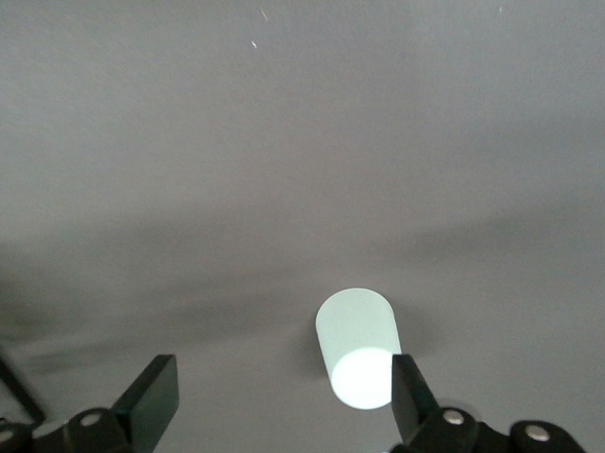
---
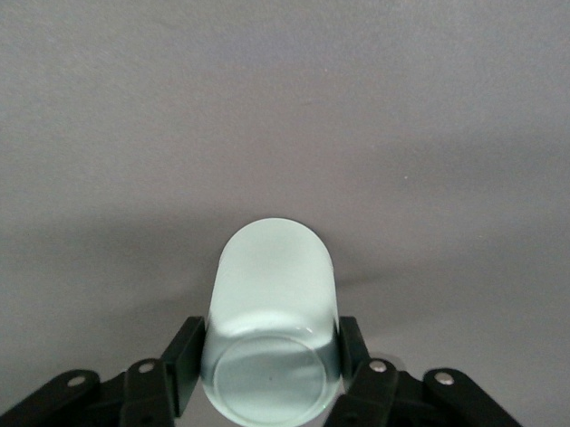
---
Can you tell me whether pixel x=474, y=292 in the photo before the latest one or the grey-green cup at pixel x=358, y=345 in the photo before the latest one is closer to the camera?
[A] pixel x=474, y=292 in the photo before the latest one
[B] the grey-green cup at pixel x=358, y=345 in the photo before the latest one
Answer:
B
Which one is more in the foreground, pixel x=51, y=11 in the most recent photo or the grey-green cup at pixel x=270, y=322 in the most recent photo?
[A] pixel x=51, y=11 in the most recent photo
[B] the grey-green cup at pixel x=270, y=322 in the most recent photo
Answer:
B
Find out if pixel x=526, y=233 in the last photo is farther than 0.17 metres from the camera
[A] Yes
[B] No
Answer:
A
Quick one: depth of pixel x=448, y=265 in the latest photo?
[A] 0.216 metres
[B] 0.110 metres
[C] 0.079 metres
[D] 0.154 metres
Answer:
A
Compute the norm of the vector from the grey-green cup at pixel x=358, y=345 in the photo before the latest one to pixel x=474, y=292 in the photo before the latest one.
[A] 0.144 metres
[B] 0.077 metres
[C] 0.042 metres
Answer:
A
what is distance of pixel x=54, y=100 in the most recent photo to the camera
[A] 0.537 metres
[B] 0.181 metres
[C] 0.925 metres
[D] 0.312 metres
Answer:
B
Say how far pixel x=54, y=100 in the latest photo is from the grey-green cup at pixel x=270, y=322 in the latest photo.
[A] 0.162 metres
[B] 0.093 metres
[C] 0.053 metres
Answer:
A
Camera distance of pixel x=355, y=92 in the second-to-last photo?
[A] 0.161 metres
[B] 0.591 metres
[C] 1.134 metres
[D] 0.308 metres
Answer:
D
